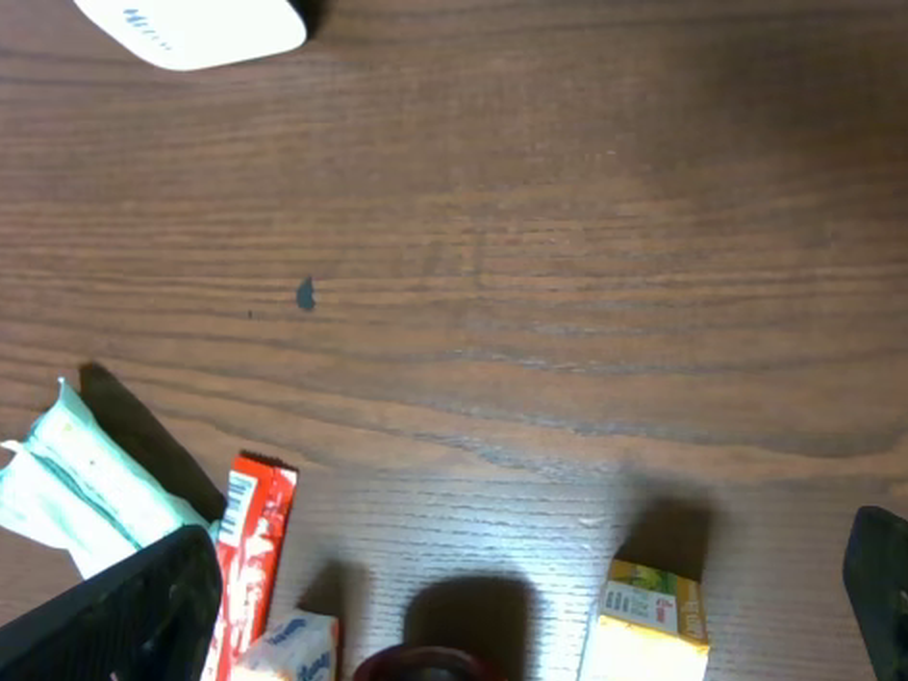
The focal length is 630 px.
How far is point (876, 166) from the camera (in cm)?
24.3
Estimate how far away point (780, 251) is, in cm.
25.0
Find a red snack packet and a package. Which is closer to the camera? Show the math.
Red snack packet: at (260, 481), depth: about 29.8 cm
Package: at (645, 647), depth: about 20.9 cm
Depths: 20.9 < 29.8
Answer: package
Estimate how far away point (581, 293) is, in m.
0.27
